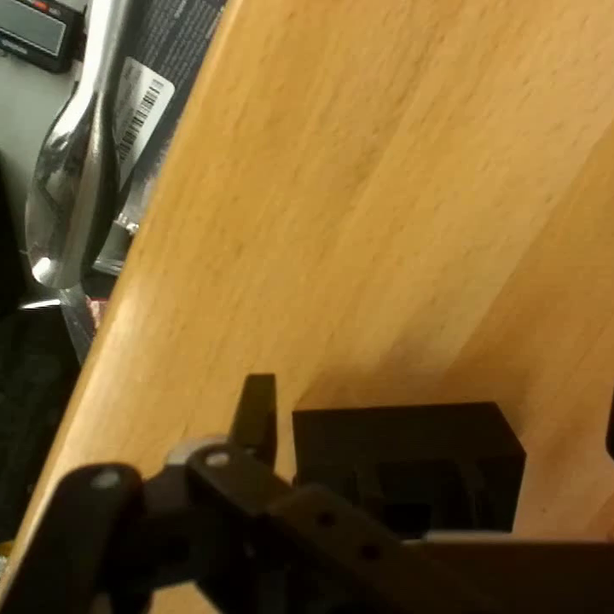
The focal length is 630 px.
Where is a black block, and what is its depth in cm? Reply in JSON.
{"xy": [425, 461], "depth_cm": 20.1}
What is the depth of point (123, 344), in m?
0.206
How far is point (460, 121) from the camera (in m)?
0.186
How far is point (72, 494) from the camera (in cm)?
10.3
